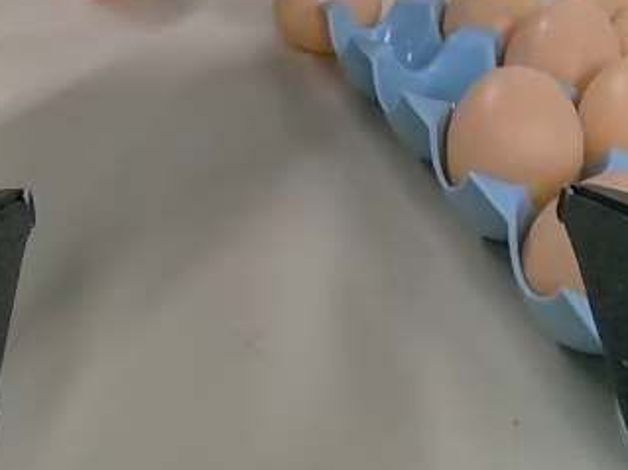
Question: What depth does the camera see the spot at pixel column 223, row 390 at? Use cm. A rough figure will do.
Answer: 20 centimeters.

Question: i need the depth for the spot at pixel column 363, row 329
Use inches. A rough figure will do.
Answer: 9 inches.

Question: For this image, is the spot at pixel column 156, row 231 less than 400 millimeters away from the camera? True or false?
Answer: True.

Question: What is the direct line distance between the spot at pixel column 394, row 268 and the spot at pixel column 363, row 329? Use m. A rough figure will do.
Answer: 0.03 meters.

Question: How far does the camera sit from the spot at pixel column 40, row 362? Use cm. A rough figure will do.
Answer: 20 centimeters.

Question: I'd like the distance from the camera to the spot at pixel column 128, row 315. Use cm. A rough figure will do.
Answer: 21 centimeters.

